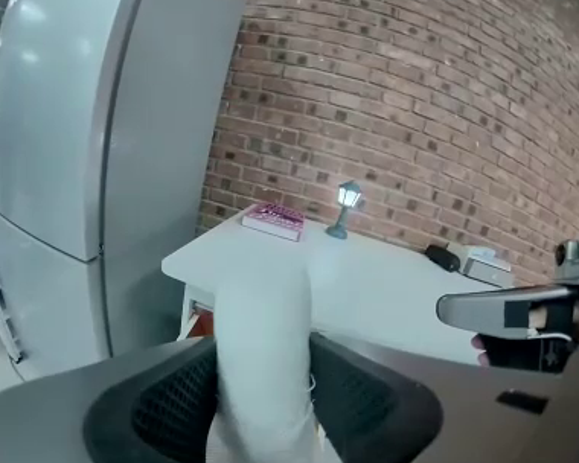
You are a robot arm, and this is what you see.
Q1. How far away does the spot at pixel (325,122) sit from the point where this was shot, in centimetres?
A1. 79.1

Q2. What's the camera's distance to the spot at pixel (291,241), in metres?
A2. 0.598

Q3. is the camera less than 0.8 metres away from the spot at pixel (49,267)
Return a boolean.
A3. true

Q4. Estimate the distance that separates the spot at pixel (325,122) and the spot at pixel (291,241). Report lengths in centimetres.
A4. 47.9

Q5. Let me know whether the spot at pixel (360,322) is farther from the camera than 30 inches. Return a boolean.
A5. false

